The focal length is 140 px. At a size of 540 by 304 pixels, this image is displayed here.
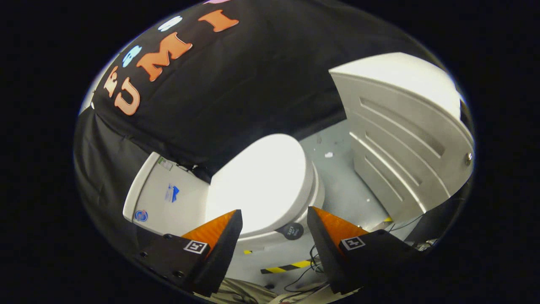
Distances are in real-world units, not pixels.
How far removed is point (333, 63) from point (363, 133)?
80.0 centimetres

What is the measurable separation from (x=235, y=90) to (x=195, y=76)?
32.5cm

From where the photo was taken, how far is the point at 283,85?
858 mm

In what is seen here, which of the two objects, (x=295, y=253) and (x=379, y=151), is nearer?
(x=379, y=151)

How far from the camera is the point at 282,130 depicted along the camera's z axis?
118.2 centimetres

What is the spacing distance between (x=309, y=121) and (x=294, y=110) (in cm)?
19.2

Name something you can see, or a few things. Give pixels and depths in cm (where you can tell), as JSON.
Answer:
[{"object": "pale floor", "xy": [346, 185], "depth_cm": 66.0}, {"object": "dark round sticker", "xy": [291, 231]}, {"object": "white cabinet", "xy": [400, 139]}, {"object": "white tank", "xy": [164, 198], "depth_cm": 37.1}]

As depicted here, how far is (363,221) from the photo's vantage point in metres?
0.46

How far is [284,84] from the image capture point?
854mm

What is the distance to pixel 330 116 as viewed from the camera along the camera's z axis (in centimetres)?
111.5

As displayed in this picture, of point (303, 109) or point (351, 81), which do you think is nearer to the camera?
point (351, 81)

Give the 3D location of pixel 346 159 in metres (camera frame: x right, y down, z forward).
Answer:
(0.470, 0.037, 0.784)

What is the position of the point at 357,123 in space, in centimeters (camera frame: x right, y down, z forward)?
(27.1, -11.6, 36.8)

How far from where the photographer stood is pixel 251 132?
112.1 cm

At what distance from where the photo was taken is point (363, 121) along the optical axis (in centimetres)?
32.6

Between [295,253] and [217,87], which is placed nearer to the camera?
[295,253]

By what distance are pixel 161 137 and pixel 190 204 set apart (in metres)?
0.87

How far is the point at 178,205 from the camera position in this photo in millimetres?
413
